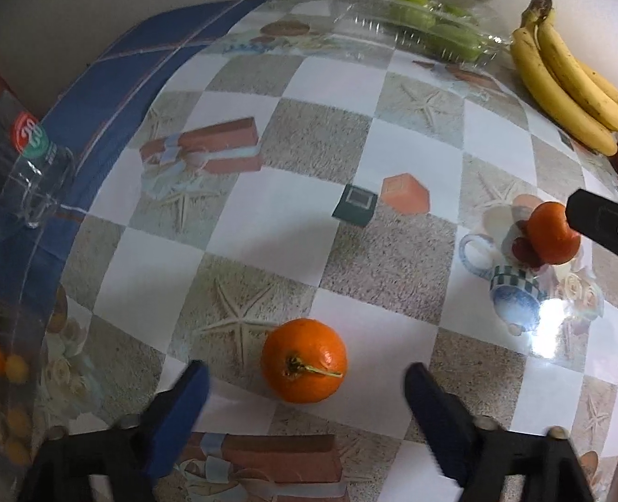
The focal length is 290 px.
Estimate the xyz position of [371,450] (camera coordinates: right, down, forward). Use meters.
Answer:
(0.032, 0.097, 0.112)

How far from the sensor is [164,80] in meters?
0.219

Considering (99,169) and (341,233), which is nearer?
(341,233)

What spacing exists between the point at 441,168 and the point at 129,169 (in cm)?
21.9

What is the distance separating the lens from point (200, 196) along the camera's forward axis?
16.4 centimetres

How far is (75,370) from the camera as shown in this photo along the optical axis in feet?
0.422

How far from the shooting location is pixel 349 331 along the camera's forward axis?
13.4 cm

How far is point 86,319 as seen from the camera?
141 mm

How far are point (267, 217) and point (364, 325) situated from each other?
3.06 inches

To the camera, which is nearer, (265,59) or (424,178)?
(424,178)

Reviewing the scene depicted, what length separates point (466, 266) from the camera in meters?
0.143

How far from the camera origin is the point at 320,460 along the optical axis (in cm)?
11.1

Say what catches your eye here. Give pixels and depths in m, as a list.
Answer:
- short stalk (322, 371): 0.099 m

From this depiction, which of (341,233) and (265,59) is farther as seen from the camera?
(265,59)

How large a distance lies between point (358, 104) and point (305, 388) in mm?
182

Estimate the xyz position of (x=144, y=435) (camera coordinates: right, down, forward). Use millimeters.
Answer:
(-44, 47, 54)

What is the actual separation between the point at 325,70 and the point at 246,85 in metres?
0.064

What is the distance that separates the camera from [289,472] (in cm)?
10.9
